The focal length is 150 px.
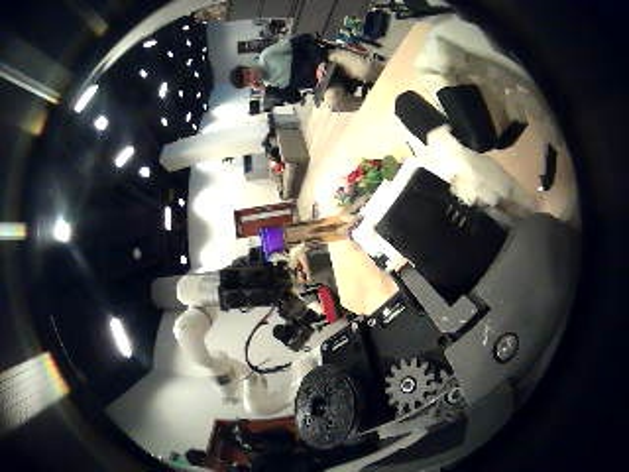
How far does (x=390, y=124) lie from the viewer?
283mm

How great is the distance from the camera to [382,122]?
0.986ft

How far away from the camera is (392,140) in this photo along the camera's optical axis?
294 millimetres

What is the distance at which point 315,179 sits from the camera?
2.351 ft

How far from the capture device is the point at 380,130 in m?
0.316

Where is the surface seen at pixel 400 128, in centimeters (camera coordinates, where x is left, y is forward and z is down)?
(-20.7, 26.4, -23.7)

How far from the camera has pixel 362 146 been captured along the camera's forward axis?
38.9 cm

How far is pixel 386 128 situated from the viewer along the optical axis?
29.7 centimetres

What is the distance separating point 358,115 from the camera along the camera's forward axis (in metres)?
0.362

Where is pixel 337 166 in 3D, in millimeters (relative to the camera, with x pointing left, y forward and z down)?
(-103, 532, -250)

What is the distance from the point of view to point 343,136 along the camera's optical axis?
1.496 feet
